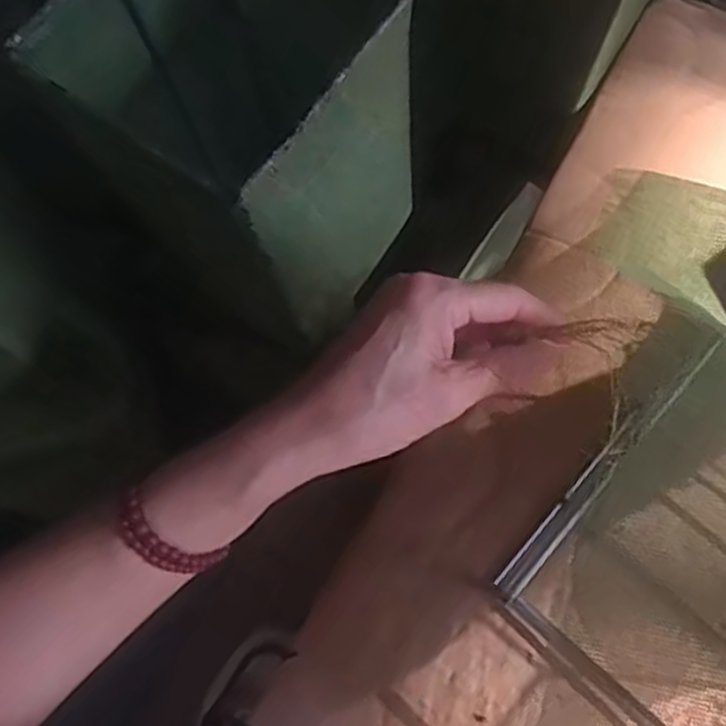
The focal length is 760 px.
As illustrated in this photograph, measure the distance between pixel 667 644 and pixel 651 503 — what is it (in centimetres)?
7.4

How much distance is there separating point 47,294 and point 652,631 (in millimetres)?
403

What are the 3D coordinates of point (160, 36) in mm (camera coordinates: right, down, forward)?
(-114, -185, 435)

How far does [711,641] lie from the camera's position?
1.310 feet

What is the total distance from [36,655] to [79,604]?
0.03 meters

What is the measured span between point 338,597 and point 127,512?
152mm

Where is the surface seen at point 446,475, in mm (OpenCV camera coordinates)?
(48, 65, 438)

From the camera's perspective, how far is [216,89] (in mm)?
490

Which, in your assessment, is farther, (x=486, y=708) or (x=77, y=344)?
(x=77, y=344)

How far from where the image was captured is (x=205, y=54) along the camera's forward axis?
1.534 ft

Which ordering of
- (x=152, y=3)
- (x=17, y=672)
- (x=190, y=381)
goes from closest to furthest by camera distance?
(x=17, y=672) < (x=152, y=3) < (x=190, y=381)

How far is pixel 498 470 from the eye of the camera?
43.3cm

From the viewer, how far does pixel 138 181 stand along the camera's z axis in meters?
0.49

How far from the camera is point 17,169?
40.7 centimetres

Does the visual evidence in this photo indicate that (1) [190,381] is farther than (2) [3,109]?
Yes

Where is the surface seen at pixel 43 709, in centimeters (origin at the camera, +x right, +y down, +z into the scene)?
(-14.6, 15.9, 36.6)

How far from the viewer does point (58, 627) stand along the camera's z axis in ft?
1.09

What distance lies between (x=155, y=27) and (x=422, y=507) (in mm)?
309

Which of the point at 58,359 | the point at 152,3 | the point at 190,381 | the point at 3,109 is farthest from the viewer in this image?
the point at 190,381

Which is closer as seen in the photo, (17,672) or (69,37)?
(17,672)

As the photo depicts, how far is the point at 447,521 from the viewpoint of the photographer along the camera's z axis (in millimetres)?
431

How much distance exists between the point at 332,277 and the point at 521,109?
0.783 feet

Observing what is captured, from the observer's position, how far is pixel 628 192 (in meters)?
0.48
